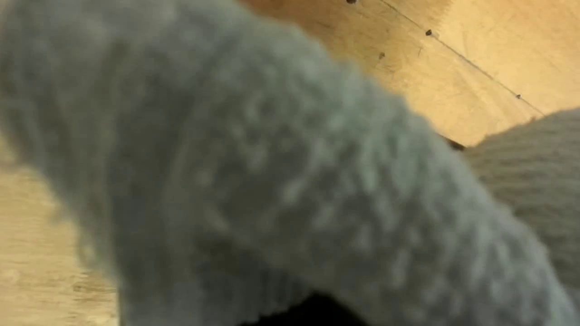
<question>I'd like the distance from the camera to the spot at pixel column 268, row 14. (in inches) Round it. Number only.</question>
<answer>8</answer>
<question>I'd like the distance from the camera to the spot at pixel column 462, row 82. (in inches) Round it. Number only.</question>
<answer>12</answer>
<question>I'd like the distance from the camera to the spot at pixel column 377, row 43. (in inches) Round it. Number only.</question>
<answer>10</answer>
<question>I'd like the distance from the camera to the spot at pixel column 314, row 26. (in inches) Round it. Number only.</question>
<answer>9</answer>
<question>I'd like the distance from the camera to the spot at pixel column 547, row 81. (in inches) Round it. Number only.</question>
<answer>14</answer>
<question>I'd like the distance from the camera to the spot at pixel column 465, row 77. (in inches) Round it. Number only.</question>
<answer>12</answer>
<question>From this vantage point, how far off is the spot at pixel column 78, row 299, in inches? Round it. Number only.</question>
<answer>8</answer>
<question>What's the length of the vector from the spot at pixel column 547, row 81 to the spot at pixel column 314, row 26, in inches? Round it. Number only.</question>
<answer>11</answer>
